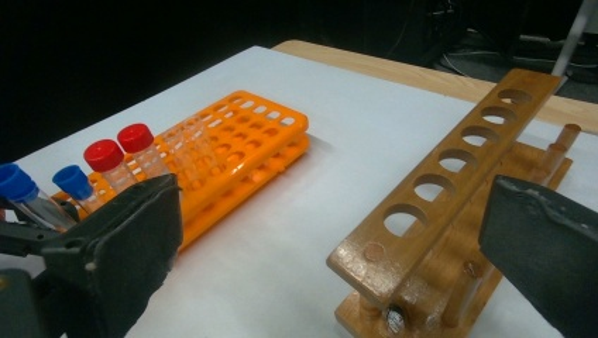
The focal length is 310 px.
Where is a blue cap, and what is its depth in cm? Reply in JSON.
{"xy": [69, 179], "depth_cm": 18.7}
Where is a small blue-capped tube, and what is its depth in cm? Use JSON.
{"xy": [19, 189], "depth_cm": 19.1}
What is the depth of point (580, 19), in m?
1.212
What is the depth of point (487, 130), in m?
0.208
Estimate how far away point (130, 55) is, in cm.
96.8
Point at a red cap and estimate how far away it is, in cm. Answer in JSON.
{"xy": [102, 155], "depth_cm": 18.9}
